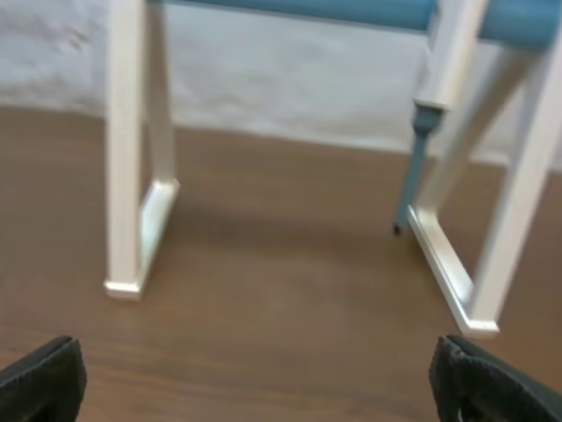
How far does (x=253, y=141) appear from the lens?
1.895 feet

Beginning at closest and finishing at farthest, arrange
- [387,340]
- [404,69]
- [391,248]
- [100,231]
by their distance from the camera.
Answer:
1. [387,340]
2. [100,231]
3. [391,248]
4. [404,69]

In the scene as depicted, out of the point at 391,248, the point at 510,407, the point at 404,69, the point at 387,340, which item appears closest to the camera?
the point at 510,407

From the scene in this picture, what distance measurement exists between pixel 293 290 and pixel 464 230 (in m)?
0.228

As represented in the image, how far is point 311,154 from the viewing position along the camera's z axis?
22.50 inches

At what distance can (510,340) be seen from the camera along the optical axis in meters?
0.339

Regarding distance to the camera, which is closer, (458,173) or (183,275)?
(183,275)

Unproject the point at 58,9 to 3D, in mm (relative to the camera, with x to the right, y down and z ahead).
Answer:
(-283, -257, 514)

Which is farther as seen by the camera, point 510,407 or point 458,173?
point 458,173

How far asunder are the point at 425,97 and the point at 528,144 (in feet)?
0.286

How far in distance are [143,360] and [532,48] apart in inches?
12.94

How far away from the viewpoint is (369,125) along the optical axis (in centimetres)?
59.7

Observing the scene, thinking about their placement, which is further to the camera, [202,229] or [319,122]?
[319,122]

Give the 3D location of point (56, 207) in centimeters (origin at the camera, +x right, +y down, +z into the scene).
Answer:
(-22.0, -0.3, 39.5)

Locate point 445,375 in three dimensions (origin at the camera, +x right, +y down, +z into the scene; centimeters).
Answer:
(3.7, 3.7, 9.5)

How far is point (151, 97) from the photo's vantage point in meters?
0.345

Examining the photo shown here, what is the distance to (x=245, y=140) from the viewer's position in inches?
22.78

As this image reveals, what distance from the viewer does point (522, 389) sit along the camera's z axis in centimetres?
7.2

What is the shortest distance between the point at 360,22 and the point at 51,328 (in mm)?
294

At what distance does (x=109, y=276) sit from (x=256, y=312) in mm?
116

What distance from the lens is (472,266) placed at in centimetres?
41.4

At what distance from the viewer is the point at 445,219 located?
0.479 metres

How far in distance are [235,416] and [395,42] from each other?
0.485 m
